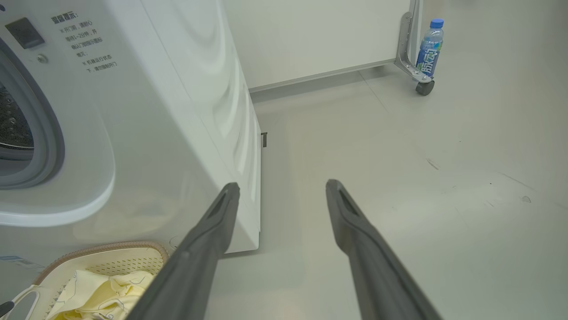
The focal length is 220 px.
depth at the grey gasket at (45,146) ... 26.1 centimetres
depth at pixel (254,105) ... 95.1 centimetres
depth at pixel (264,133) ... 79.2 centimetres
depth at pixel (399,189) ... 53.8 centimetres
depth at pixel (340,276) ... 42.5 centimetres
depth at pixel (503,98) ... 68.9 centimetres
